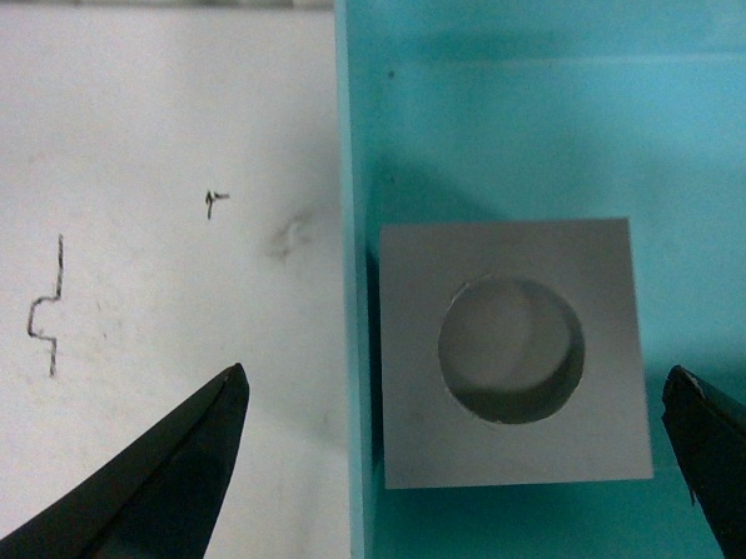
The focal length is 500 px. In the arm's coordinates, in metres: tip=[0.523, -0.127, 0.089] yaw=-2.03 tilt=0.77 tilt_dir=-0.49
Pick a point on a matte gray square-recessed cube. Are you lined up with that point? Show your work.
Matte gray square-recessed cube: pixel (513, 383)
Spot straight below the gripper: (417, 379)
Gap right in the picture ~ 0.035 m
Gap up in the picture ~ -0.001 m
Picture right, in the arm's axes = (cos(yaw), sin(yaw)) = (cos(-2.03), sin(-2.03)) = (-0.443, -0.896)
Picture up, in the arm's axes = (-sin(yaw), cos(yaw)) = (0.896, -0.443)
Move = gap right * picture right + gap up * picture up = 0.035 * (-0.443, -0.896) + (-0.001) * (0.896, -0.443) = (-0.016, -0.031) m
New position = tip + move = (0.523, -0.127) + (-0.016, -0.031) = (0.507, -0.158) m
Length of the move = sqrt((-0.016)**2 + (-0.031)**2) = 0.035 m
Lined up (within 0.02 m)? 0.035 >= 0.02, so no
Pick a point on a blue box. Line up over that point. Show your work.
Blue box: pixel (521, 89)
Spot straight below the gripper: (417, 379)
Gap right in the picture ~ 0.058 m
Gap up in the picture ~ 0.153 m
Picture right, in the arm's axes = (cos(yaw), sin(yaw)) = (cos(-2.03), sin(-2.03)) = (-0.443, -0.896)
Picture up, in the arm's axes = (-sin(yaw), cos(yaw)) = (0.896, -0.443)
Move = gap right * picture right + gap up * picture up = 0.058 * (-0.443, -0.896) + 0.153 * (0.896, -0.443) = (0.111, -0.120) m
New position = tip + move = (0.523, -0.127) + (0.111, -0.120) = (0.634, -0.247) m
Length of the move = sqrt(0.111**2 + (-0.120)**2) = 0.163 m
Already lined up (within 0.02 m)? 0.163 >= 0.02, so no
